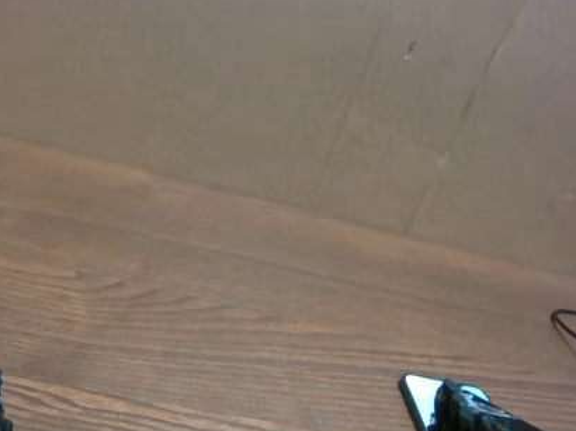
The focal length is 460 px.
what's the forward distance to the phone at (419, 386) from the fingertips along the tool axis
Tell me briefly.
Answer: Roughly 20.8 centimetres.
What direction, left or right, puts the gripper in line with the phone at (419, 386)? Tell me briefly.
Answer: From what I can see, right.
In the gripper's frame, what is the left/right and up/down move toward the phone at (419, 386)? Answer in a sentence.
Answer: You'd move 15.9 centimetres right and 18.8 centimetres down.
